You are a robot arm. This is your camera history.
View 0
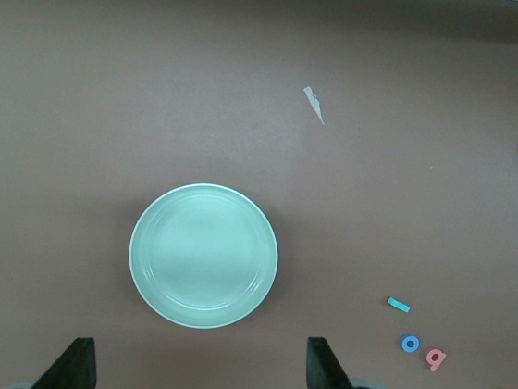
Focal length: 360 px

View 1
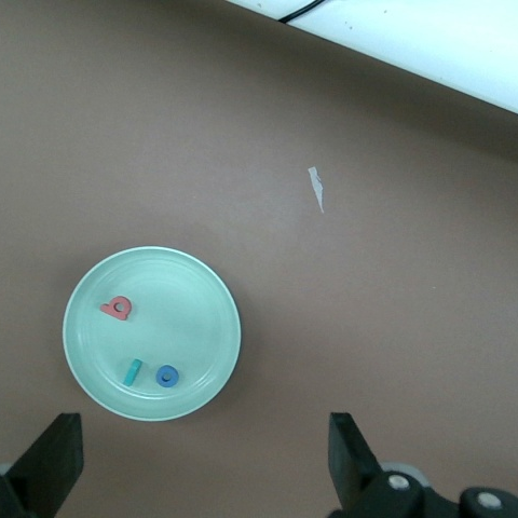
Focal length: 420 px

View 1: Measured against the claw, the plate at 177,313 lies left.
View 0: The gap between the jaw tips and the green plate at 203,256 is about 336 mm.
